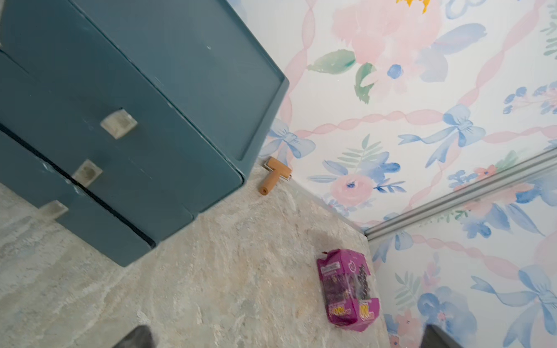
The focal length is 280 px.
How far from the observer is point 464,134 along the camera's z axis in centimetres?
67.1

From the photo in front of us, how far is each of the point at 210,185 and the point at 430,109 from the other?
56.5 centimetres

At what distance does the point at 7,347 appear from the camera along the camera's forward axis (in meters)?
0.25

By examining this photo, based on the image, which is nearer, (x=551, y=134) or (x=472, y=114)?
(x=472, y=114)

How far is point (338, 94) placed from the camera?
22.45 inches

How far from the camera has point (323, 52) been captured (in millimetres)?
505

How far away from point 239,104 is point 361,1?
1.044ft

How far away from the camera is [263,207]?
583 millimetres

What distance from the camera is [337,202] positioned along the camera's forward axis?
2.770 feet

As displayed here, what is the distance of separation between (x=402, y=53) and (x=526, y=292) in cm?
60.2

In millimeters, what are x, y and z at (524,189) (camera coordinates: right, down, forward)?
(665, 39, 726)

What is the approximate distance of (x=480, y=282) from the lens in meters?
0.70

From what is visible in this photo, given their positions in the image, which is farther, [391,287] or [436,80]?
[391,287]

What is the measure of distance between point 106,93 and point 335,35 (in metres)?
0.40

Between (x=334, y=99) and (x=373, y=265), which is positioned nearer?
(x=334, y=99)

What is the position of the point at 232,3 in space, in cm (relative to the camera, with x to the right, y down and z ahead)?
(-7.1, -24.8, 44.0)

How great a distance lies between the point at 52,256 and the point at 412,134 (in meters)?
0.69

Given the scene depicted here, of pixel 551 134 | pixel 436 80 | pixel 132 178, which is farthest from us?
pixel 551 134

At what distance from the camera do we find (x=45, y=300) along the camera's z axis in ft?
0.92

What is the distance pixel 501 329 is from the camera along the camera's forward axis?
2.077ft

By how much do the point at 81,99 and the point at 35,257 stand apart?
0.18 metres

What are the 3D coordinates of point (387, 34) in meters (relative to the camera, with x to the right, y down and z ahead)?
(0.195, -0.232, 0.490)

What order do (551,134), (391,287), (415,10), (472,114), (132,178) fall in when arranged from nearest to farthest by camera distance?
(132,178)
(415,10)
(472,114)
(551,134)
(391,287)
